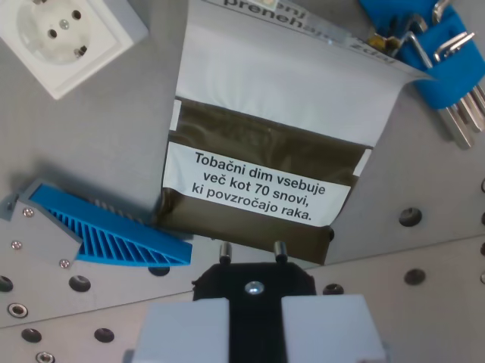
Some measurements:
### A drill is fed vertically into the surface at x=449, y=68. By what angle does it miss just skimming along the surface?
79°

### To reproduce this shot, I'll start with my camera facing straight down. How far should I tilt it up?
26°

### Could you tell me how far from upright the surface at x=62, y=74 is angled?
89°

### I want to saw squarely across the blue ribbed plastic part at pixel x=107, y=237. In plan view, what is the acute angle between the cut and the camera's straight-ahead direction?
27°

